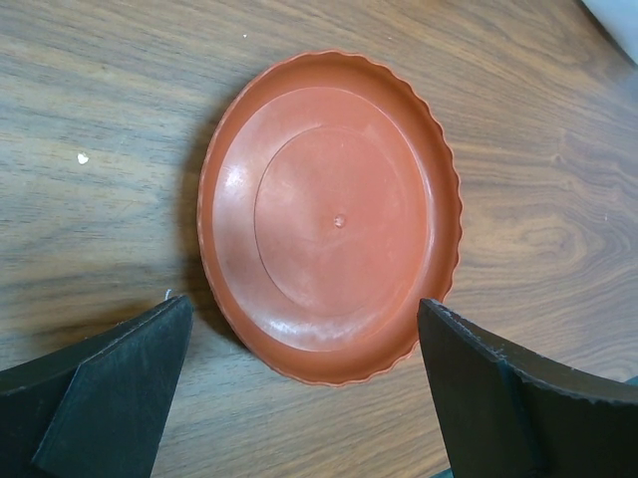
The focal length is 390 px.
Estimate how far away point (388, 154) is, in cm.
24.0
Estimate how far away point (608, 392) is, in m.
0.064
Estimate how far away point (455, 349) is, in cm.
10.8
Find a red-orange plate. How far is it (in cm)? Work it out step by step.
Location: (329, 208)
Edge pixels: (323, 383), (335, 52)
Apparent size = √((335 − 323)² + (383 − 52)²) = 331 px
Physical size ≈ 16.9 cm
Distance from the camera = focal length × physical size / apparent size = 390 × 16.9 / 331 = 19.9 cm
